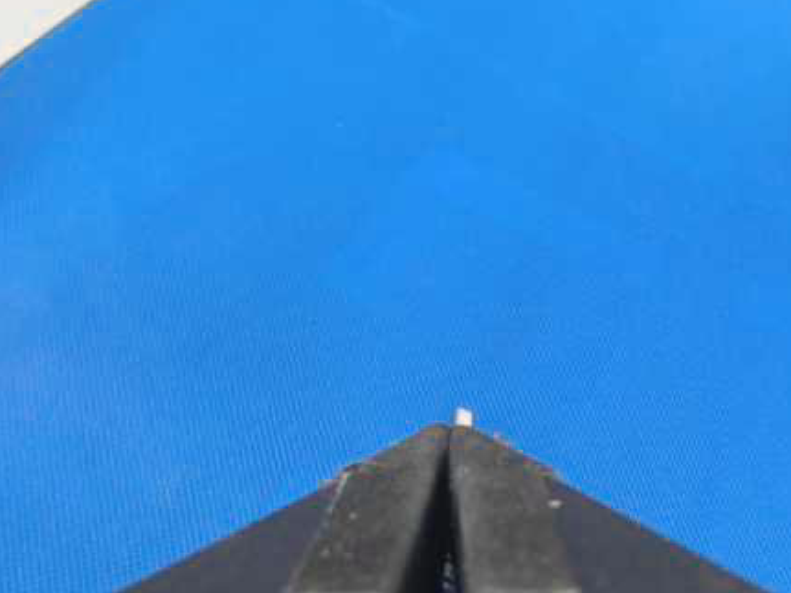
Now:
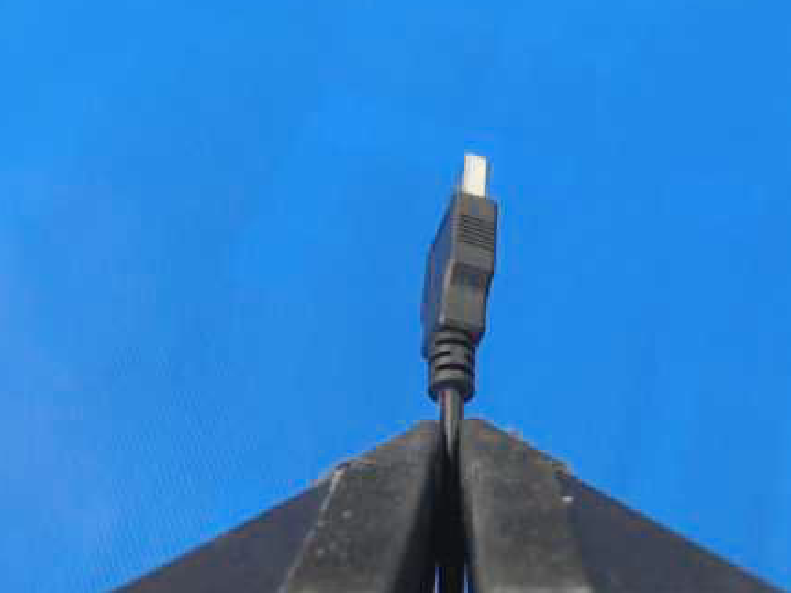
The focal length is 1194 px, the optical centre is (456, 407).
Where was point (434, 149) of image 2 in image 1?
[530, 219]
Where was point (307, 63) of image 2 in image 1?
[422, 120]
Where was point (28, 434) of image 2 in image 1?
[107, 395]
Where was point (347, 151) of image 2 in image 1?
[450, 204]
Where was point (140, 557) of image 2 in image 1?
[198, 532]
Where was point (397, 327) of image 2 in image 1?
[476, 370]
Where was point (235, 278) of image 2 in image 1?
[328, 294]
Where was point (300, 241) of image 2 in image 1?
[394, 274]
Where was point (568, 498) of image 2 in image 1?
on the gripper
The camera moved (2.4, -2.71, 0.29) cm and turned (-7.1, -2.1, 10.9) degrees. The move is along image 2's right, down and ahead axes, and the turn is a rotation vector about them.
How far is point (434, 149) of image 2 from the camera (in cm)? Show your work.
In image 1: (530, 219)
Lens distortion: small
Without the rotation = (530, 219) rotated by (7.1, 2.1, -10.9) degrees = (524, 48)
Shift in y = 48 − 149 = -101 px
Pixels from centre = 48 − 407 = -359 px
Depth = (focal length × move down − pixels from centre × move ahead) / shift = (1194 × (-2.71) − (-359) × 0.29) / (-101) = (-3235.74 − (-104.11)) / (-101) = -3131.63 / (-101) = 31.0 cm
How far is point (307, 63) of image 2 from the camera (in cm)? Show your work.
In image 1: (422, 120)
Lens distortion: small
Without the rotation = (422, 120) rotated by (7.1, 2.1, -10.9) degrees = (395, -33)
Shift in y = -33 − 63 = -96 px
Pixels from centre = -33 − 407 = -440 px
Depth = (focal length × move down − pixels from centre × move ahead) / shift = (1194 × (-2.71) − (-440) × 0.29) / (-96) = (-3235.74 − (-127.6)) / (-96) = -3108.14 / (-96) = 32.4 cm
